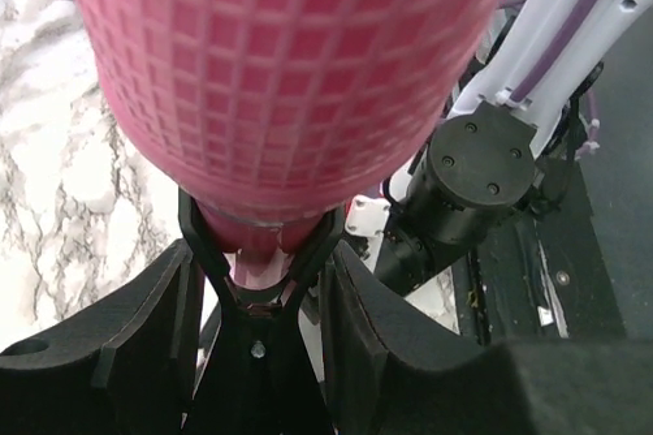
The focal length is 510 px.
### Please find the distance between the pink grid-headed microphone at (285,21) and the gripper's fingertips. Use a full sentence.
From the end effector fingertips to the pink grid-headed microphone at (285,21) it is 10.3 centimetres.

